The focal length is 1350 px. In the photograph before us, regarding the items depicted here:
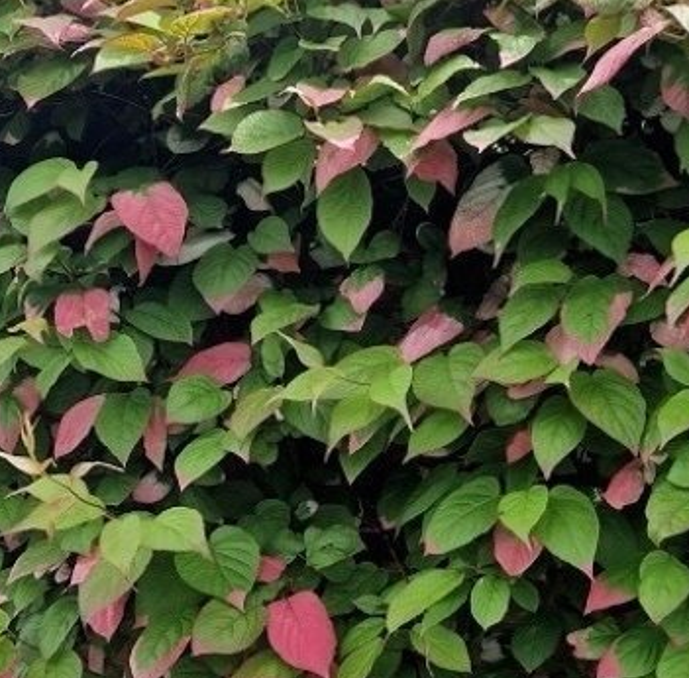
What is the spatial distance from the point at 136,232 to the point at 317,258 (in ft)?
0.89

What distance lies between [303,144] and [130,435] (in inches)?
19.4

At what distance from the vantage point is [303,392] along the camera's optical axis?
1.82 meters

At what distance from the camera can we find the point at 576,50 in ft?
5.97

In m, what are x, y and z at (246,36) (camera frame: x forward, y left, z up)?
(1.99, 0.14, 0.43)

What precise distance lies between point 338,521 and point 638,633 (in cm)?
48

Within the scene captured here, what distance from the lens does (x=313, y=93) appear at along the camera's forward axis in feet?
6.03

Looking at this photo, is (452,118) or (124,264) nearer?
(452,118)

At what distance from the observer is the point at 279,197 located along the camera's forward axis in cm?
213

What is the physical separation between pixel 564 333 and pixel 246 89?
0.57 meters

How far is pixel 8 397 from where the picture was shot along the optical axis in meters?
2.10

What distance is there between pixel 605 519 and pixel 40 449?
91cm

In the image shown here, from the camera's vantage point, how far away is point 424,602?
6.11 feet

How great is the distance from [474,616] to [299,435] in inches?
17.0

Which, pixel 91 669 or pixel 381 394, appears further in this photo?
pixel 91 669

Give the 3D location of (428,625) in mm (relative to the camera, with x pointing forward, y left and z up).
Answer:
(1885, -119, -405)

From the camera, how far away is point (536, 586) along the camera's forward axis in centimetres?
203

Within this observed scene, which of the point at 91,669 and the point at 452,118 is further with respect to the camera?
the point at 91,669

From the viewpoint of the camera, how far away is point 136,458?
7.02 ft

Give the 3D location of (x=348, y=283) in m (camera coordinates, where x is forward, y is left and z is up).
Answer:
(1.99, -0.01, 0.08)

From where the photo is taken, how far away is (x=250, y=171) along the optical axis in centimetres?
216
